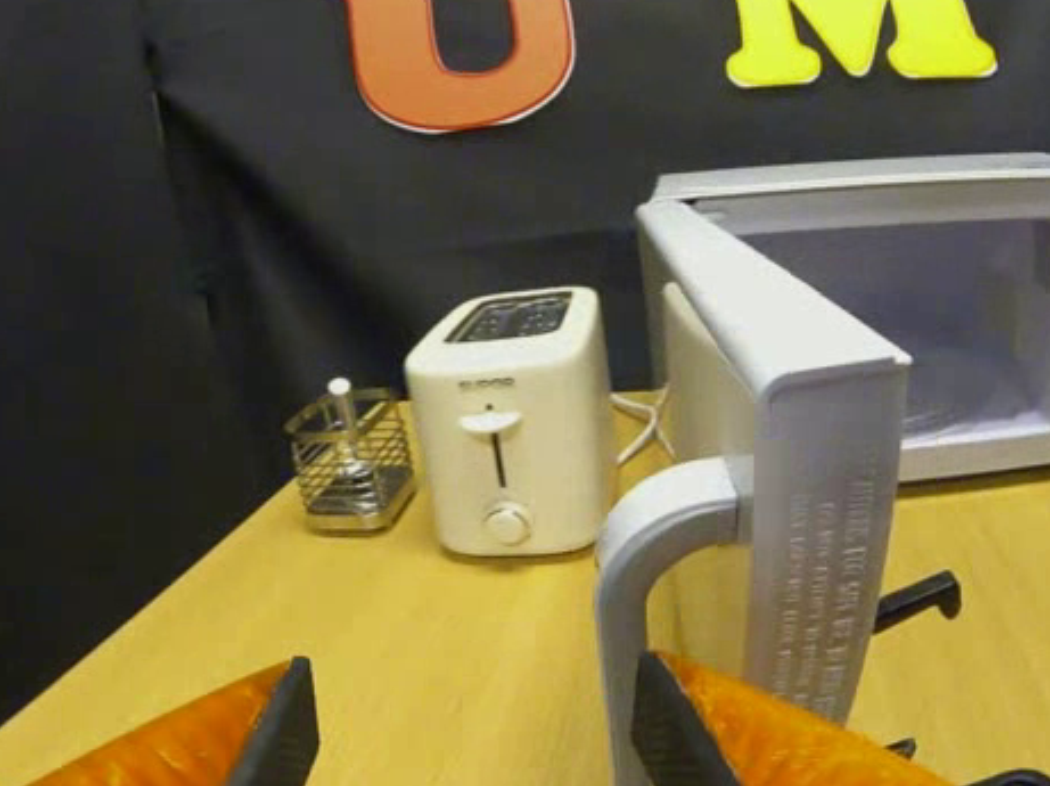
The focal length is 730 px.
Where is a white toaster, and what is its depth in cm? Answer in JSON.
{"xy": [504, 363], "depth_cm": 45.8}
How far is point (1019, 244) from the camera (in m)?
0.47
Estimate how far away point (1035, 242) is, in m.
0.45
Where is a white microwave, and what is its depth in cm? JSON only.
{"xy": [1019, 260], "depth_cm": 48.0}
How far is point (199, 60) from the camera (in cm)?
83.8
